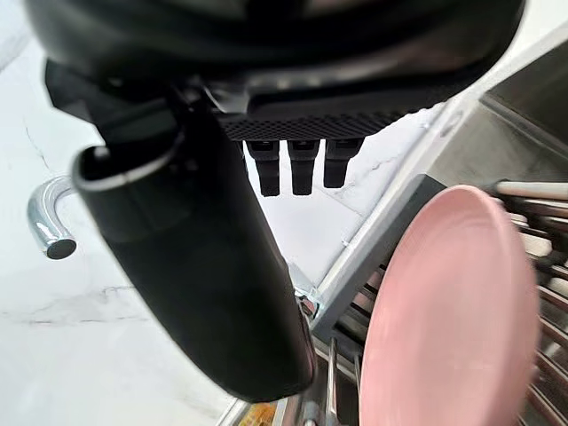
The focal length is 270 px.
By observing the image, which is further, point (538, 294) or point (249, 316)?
point (538, 294)

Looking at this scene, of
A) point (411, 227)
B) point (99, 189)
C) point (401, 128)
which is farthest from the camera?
point (401, 128)

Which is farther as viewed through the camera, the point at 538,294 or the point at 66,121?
the point at 66,121

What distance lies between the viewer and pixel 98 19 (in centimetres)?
3.6

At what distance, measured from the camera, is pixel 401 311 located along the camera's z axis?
0.736ft

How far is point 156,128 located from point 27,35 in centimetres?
79.1

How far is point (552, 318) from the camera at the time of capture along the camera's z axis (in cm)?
12.0

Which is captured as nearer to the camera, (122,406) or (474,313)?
(474,313)

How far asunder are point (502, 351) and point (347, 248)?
0.36 meters

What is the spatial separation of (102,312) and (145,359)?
0.14m

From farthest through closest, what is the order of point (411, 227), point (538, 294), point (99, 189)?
point (411, 227) → point (538, 294) → point (99, 189)

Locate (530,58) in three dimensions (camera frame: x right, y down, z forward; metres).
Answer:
(0.179, -0.119, 0.191)

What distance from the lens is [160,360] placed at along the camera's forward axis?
1.827 ft

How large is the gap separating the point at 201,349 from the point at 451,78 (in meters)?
0.08

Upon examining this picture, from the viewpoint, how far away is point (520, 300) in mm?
106

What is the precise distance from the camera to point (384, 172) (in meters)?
0.44

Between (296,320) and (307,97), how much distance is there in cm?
5.5

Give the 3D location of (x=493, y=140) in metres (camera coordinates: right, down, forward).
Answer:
(0.199, -0.076, 0.257)

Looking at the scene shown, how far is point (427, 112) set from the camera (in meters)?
0.42

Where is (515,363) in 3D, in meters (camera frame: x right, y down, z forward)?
(0.086, 0.055, 0.100)

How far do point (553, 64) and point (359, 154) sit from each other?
274mm

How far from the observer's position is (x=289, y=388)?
0.08 metres

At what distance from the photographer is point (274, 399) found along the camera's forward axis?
77 millimetres
